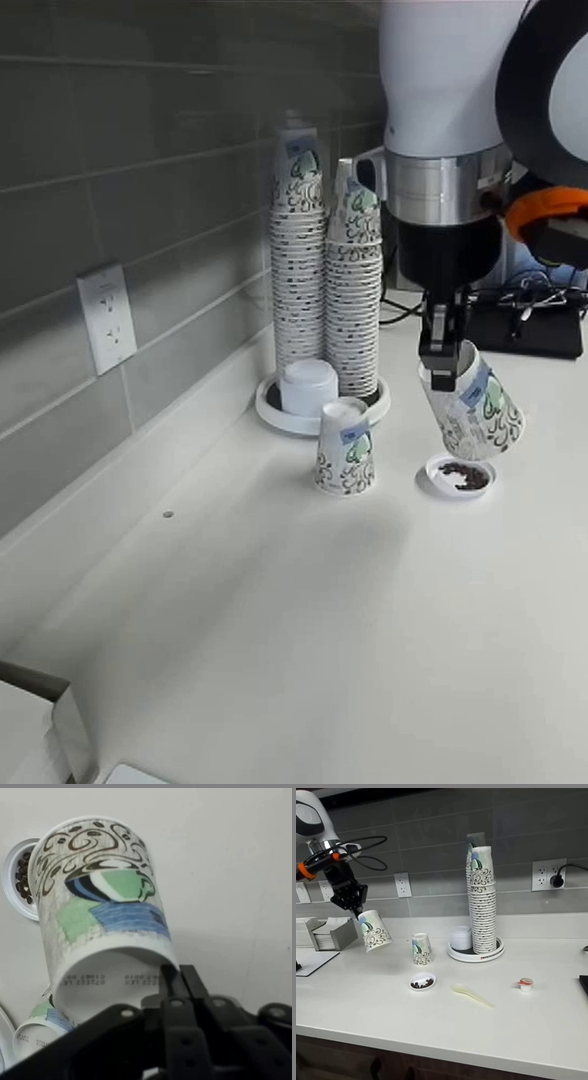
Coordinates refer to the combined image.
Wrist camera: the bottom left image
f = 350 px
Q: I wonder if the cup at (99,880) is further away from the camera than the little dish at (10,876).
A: no
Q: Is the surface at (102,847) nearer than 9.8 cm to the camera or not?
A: no
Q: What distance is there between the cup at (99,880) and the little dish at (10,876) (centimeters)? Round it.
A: 27 cm
